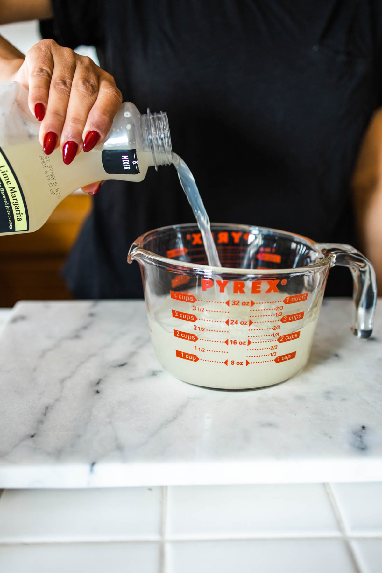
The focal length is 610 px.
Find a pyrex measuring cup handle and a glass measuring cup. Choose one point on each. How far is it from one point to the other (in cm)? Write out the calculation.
Pyrex measuring cup handle: at (358, 284), depth ≈ 52.2 cm
Glass measuring cup: at (241, 300), depth ≈ 48.0 cm
Gap in the image plane ≈ 10.5 cm
Depth gap = 52.2 − 48.0 = 4.2 cm
Distance = √(gap in the image plane² + depth gap²) = √(10.5² + 4.2²) = 11.3 cm
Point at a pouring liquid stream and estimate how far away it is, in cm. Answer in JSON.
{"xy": [196, 209], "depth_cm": 54.8}
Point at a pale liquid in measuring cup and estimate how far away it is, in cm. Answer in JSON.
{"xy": [232, 340], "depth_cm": 46.3}
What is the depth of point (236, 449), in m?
0.43
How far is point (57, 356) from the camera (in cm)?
54.6
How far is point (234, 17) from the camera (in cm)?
64.1
